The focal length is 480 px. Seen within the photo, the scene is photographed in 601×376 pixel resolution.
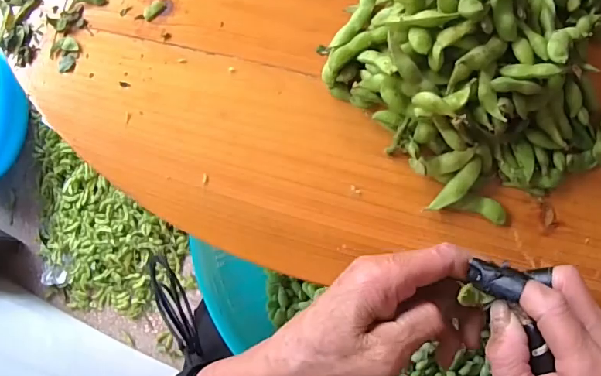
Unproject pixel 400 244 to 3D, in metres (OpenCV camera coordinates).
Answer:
(0.066, 0.038, 0.309)

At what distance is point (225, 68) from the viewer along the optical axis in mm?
336

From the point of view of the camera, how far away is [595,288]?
0.939 feet

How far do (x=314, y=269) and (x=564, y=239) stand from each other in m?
0.17

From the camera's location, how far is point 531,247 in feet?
0.97

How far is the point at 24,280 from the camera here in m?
1.13

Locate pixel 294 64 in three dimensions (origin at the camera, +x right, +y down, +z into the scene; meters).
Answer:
(-0.005, -0.087, 0.330)

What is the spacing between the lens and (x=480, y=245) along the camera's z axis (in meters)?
0.30

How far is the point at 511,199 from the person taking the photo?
29.9cm

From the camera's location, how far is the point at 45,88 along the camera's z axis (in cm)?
35.8

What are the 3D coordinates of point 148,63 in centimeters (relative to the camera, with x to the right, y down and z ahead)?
(-12.0, -9.4, 34.7)

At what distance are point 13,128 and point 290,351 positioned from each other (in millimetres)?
1124

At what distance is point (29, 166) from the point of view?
1.16m

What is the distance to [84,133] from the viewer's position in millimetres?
350
